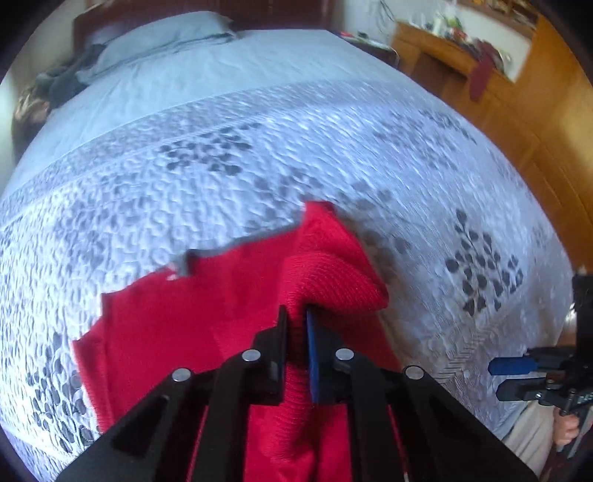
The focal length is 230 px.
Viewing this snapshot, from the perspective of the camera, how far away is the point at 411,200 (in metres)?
0.286

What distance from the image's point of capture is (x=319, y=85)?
465 mm

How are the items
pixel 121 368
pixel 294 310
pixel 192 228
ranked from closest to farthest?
1. pixel 294 310
2. pixel 121 368
3. pixel 192 228

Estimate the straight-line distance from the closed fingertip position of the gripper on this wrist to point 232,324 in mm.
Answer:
90

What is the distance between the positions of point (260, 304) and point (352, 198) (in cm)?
18.2

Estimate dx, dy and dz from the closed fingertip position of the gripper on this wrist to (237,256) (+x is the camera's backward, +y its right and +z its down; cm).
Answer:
(-10.6, -6.2, -3.0)

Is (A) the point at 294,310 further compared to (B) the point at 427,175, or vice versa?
(B) the point at 427,175

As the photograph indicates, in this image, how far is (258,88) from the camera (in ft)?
1.460

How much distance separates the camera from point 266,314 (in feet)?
0.646

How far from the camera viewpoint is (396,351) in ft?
0.632

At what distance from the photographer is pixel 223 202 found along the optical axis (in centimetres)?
28.2

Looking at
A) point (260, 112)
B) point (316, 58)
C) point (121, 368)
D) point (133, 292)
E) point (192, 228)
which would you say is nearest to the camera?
point (121, 368)

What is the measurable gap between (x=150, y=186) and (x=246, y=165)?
15.7 cm

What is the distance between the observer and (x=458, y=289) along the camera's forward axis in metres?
0.224

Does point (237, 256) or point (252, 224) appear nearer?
point (237, 256)

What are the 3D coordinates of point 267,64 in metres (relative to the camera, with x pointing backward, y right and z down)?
(-0.539, -0.093, -0.600)

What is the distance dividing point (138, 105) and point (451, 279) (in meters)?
0.788

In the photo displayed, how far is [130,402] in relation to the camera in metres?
0.137

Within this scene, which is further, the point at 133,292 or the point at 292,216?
the point at 292,216

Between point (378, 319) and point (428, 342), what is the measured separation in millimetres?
67

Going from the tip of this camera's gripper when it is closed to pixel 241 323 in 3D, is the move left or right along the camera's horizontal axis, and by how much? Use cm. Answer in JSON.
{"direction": "left", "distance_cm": 4.8}

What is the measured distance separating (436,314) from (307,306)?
182 mm

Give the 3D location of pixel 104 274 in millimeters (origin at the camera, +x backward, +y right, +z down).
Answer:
(-212, -244, 28)

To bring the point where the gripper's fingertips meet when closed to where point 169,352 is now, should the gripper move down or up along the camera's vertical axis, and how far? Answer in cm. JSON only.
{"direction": "down", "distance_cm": 6.0}

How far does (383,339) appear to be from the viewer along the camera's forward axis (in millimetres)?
185

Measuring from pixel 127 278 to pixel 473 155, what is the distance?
691mm

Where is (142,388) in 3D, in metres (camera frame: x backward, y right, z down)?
(-0.150, -0.145, 0.128)
